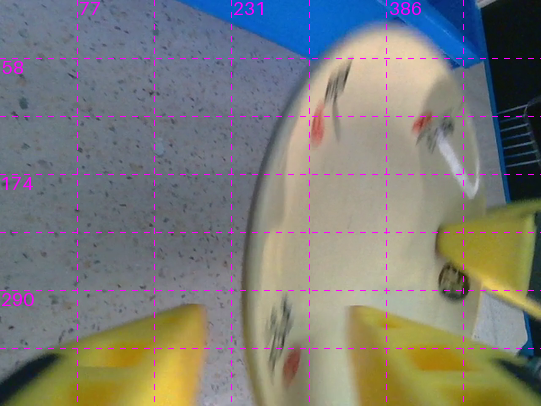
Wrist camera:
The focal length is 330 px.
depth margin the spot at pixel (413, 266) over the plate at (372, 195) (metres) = 0.021
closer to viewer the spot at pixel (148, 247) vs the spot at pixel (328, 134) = spot at pixel (328, 134)
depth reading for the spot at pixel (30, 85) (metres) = 0.150
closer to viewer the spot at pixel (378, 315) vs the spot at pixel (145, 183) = spot at pixel (378, 315)
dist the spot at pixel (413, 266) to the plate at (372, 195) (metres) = 0.045
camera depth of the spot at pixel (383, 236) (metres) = 0.130
